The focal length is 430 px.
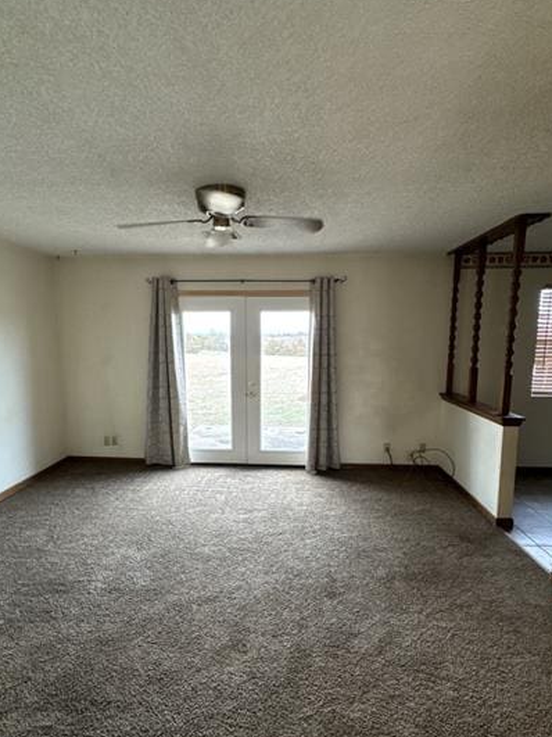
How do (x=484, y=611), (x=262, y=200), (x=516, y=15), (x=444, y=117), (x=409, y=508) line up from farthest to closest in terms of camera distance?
(x=409, y=508) → (x=262, y=200) → (x=484, y=611) → (x=444, y=117) → (x=516, y=15)

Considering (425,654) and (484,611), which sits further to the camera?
(484,611)

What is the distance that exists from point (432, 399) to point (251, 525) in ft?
8.49

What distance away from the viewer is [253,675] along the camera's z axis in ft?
5.89

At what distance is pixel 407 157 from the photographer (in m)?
2.25

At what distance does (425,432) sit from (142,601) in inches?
139

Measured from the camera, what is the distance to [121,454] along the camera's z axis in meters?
4.94

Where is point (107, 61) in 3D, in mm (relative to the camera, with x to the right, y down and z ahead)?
(-551, -981, 1449)

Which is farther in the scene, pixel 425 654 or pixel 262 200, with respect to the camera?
pixel 262 200

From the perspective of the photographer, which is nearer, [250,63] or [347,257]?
[250,63]

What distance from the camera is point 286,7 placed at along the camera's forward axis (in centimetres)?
124

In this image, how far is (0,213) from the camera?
306cm

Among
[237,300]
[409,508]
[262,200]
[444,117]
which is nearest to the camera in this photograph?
[444,117]

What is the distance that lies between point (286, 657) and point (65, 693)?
98cm

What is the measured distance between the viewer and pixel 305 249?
438 cm

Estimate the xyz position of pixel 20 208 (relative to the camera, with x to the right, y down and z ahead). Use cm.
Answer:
(-177, -108, 297)

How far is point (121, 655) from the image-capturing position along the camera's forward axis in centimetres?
190

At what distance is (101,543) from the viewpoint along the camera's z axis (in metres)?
2.98

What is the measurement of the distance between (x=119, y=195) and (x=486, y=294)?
3.78 m

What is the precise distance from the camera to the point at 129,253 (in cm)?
456

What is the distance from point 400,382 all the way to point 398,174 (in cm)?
272

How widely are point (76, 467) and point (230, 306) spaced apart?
2.51 meters

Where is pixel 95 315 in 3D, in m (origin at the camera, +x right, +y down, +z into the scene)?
(-2.07, -0.57, 4.82)
